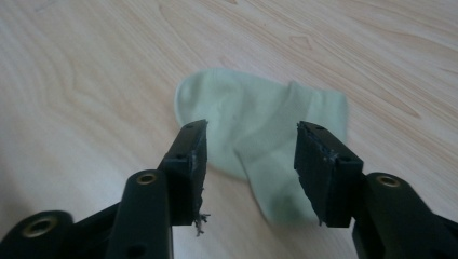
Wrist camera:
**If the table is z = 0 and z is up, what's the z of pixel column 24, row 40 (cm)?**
0.0 cm

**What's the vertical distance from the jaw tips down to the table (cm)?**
5.4 cm

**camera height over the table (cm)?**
16.1 cm

